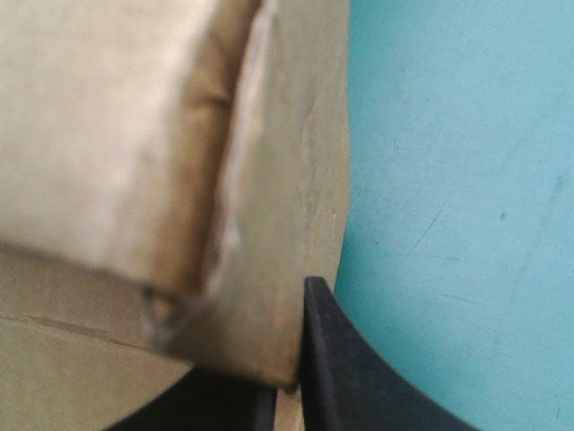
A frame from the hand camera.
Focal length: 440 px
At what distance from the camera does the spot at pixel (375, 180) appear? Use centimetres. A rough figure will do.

28

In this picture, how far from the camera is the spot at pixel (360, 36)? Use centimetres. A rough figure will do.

31

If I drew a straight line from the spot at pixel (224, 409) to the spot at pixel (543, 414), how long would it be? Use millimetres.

224

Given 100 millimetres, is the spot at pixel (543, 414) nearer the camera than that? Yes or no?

no

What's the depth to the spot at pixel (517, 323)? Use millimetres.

236

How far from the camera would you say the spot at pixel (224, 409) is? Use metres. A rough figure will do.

0.06

